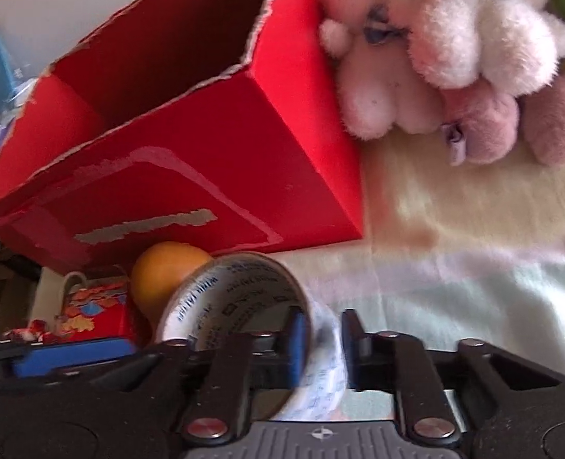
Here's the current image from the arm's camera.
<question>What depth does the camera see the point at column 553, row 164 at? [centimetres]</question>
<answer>17.1 cm</answer>
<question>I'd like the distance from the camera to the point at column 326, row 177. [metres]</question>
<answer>0.180 m</answer>
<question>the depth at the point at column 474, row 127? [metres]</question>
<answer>0.164 m</answer>
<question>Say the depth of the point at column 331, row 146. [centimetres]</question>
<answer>19.3 cm</answer>
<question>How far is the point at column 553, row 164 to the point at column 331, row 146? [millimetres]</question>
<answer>124 mm</answer>
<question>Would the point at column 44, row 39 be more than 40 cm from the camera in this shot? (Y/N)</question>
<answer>Y</answer>
